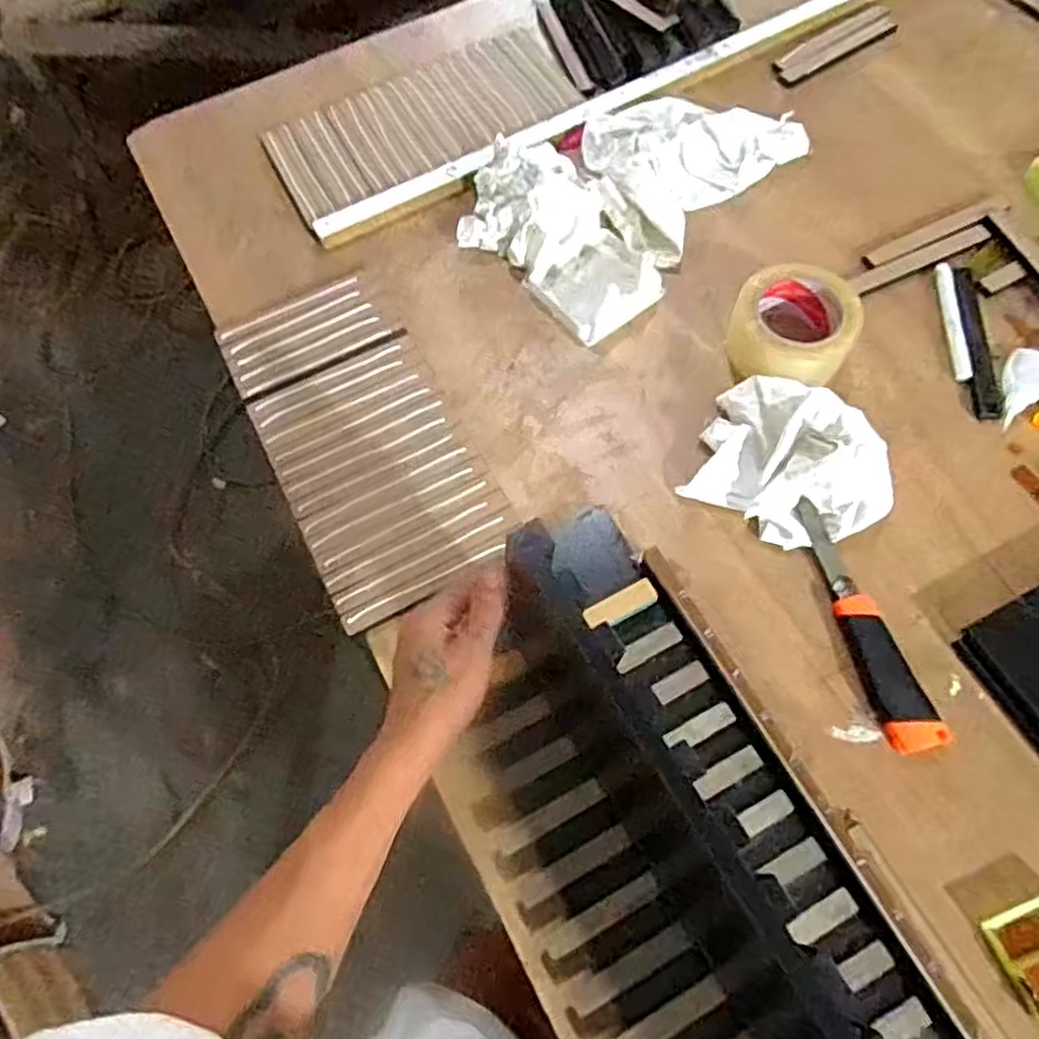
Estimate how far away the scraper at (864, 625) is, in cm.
59.4
